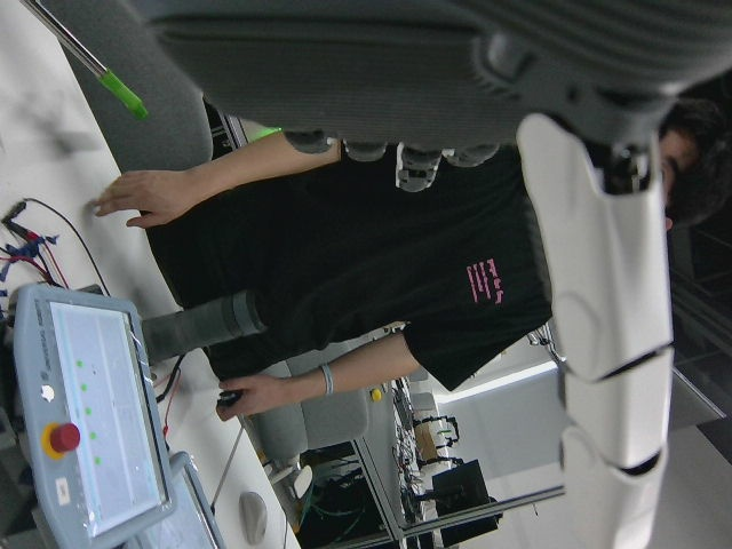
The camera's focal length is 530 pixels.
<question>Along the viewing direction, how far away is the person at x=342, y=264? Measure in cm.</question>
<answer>108.9 cm</answer>
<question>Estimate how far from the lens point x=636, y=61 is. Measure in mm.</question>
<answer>65 mm</answer>
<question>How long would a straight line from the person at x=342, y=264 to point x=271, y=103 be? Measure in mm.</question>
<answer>996 mm</answer>
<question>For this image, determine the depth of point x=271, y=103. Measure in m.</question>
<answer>0.094 m</answer>
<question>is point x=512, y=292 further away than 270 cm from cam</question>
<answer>No</answer>
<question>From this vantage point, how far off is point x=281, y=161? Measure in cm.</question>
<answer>99.1 cm</answer>
